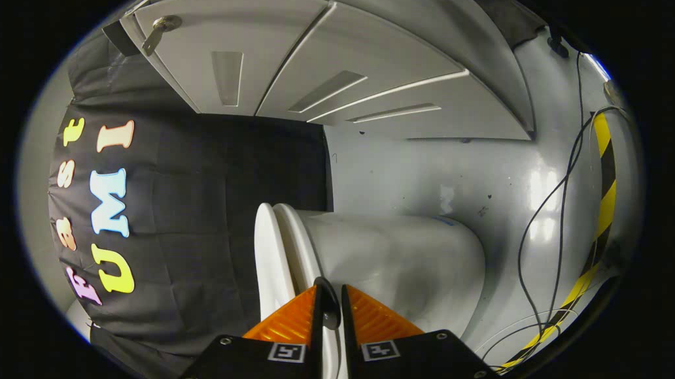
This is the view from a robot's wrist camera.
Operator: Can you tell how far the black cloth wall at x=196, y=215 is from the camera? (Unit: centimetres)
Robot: 88.7
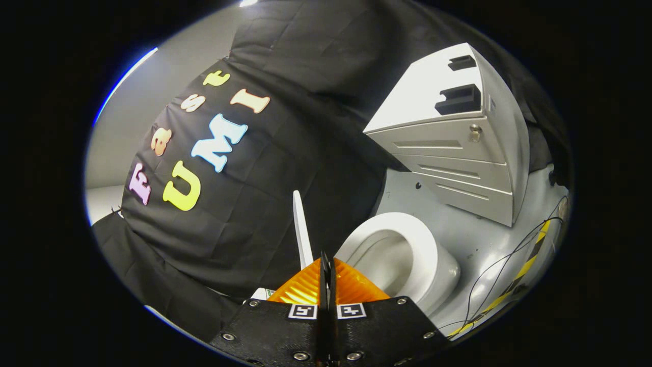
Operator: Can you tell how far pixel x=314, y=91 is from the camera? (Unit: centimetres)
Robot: 98.0
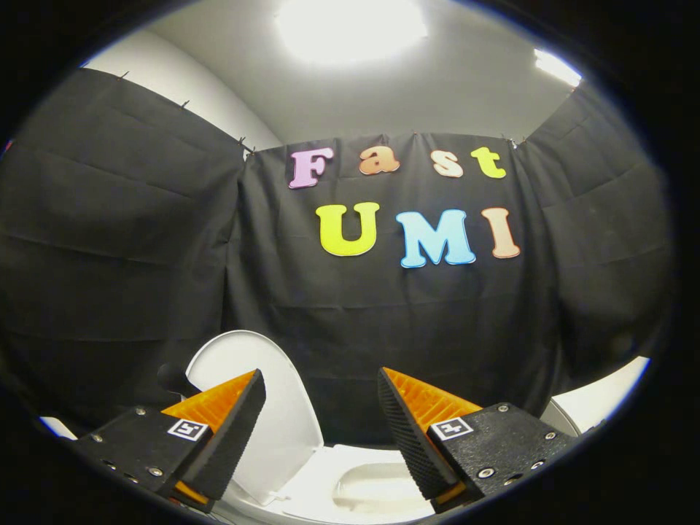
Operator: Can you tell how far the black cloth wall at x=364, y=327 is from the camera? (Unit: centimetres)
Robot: 108.3
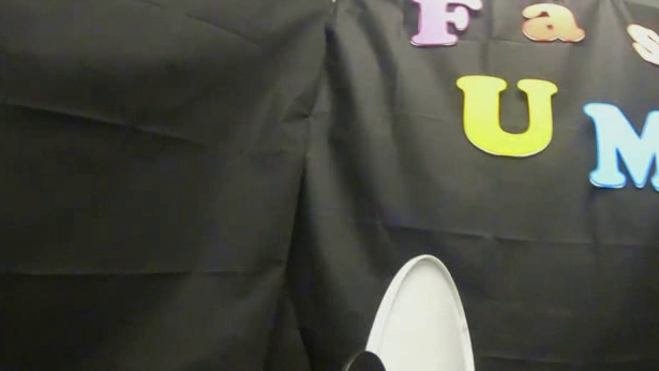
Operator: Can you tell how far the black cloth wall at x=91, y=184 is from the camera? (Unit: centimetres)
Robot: 65.9
